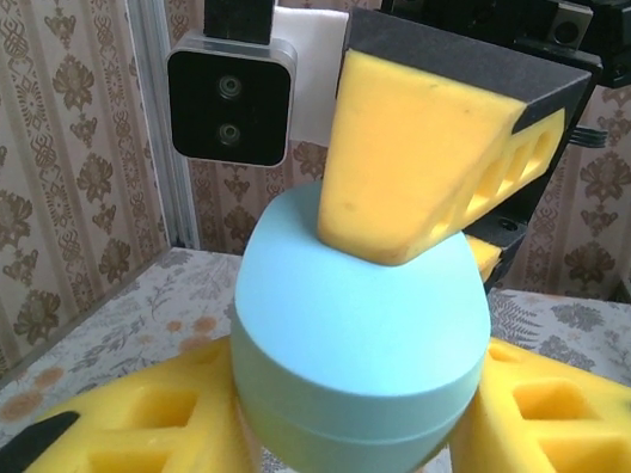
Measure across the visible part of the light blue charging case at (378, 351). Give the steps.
Actual span ≈ 3.6 cm
Opposite edges: (235, 301), (476, 386)
Apparent span = sqrt((476 - 235)^2 + (386 - 301)^2) = 256 px
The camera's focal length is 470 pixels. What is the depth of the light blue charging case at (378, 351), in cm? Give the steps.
Distance = focal length * actual span / apparent span = 470 * 3.6 / 256 = 6.6 cm
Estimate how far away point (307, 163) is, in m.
0.74
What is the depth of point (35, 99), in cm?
56.2
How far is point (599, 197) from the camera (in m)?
0.64
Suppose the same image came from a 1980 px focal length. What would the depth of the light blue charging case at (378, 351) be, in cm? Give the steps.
Distance = focal length * actual span / apparent span = 1980 * 3.6 / 256 = 27.8 cm
